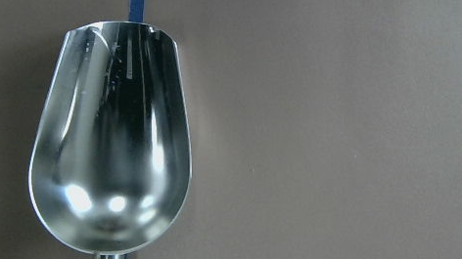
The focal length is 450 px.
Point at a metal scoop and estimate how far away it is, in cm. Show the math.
Location: (113, 157)
Edges: (31, 163), (184, 199)
Size in the image = sqrt((184 - 31)^2 + (199 - 163)^2) = 157 px
True size ≈ 9.7 cm
Distance from the camera = focal length * true size / size in the image = 450 * 9.7 / 157 = 27.8 cm
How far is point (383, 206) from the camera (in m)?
0.331
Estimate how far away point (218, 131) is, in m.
0.323
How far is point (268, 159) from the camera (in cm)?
32.5
